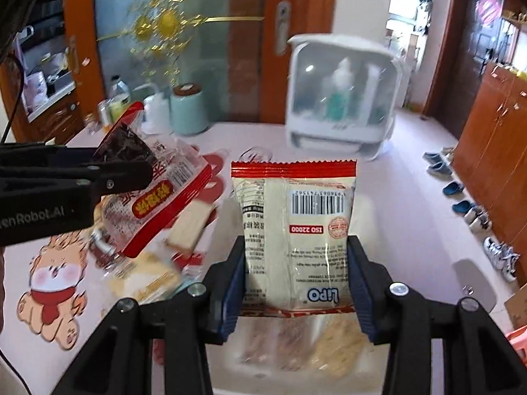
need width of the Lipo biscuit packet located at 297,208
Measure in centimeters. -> 4.5
